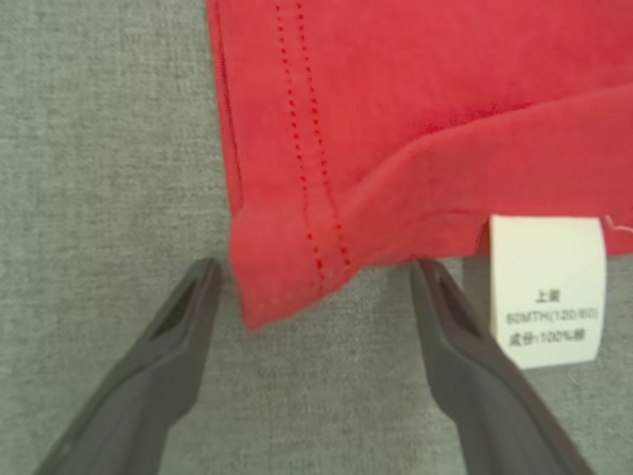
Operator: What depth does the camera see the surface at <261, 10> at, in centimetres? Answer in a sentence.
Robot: From the lens, the surface at <261, 10> is about 10.1 cm away.
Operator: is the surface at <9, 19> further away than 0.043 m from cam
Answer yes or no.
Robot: yes
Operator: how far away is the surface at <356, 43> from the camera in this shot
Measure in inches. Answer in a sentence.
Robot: In this image, the depth of the surface at <356, 43> is roughly 4.1 in.
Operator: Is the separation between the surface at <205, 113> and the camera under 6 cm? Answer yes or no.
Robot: no
